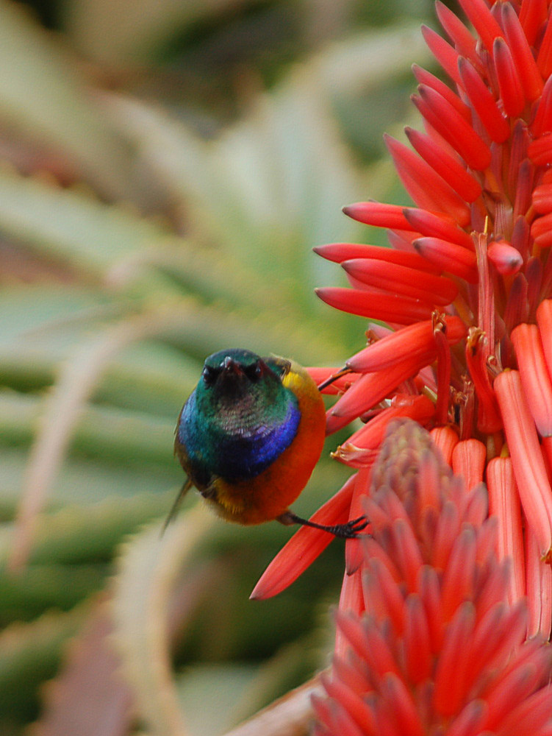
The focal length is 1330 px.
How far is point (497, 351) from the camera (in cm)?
36.8
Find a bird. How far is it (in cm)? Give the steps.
Location: (253, 439)
Edge pixels: (229, 348), (273, 519)
Size in the image = √((273 − 229)² + (519 − 348)²) = 177 px
Real size ≈ 5.3 cm
Distance = focal length × real size / size in the image = 1330 × 5.3 / 177 = 39.8 cm
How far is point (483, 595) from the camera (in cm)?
28.4
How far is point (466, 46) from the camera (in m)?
0.386
